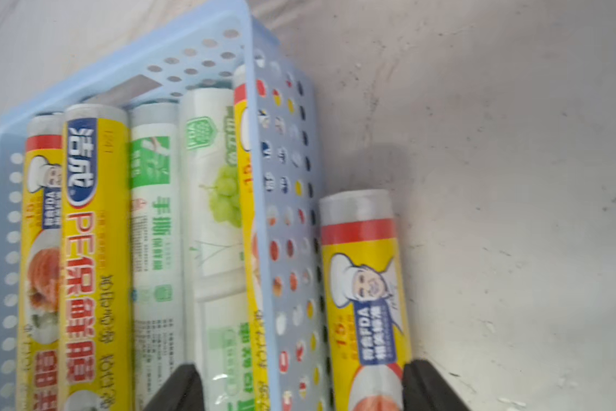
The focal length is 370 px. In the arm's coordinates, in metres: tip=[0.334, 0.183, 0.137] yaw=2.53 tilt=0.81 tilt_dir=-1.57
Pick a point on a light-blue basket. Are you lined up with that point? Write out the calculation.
Light-blue basket: pixel (191, 54)
Going straight down, the gripper lands at: (404, 319)
Offset right in the picture ≈ -0.109 m
Offset up in the picture ≈ 0.136 m
Picture right, in the arm's axes = (cos(yaw), sin(yaw)) = (cos(2.53), sin(2.53)) = (-0.819, 0.574)
Picture up, in the arm's axes = (-sin(yaw), cos(yaw)) = (-0.574, -0.819)
Move = offset right × picture right + offset up × picture up = -0.109 × (-0.819, 0.574) + 0.136 × (-0.574, -0.819) = (0.011, -0.174) m
Goal = tip + move = (0.334, 0.183) + (0.011, -0.174) = (0.345, 0.009) m
Length of the move = √(0.011² + (-0.174)²) = 0.174 m
Lined up (within 0.02 m)? 0.174 ≥ 0.02, so no
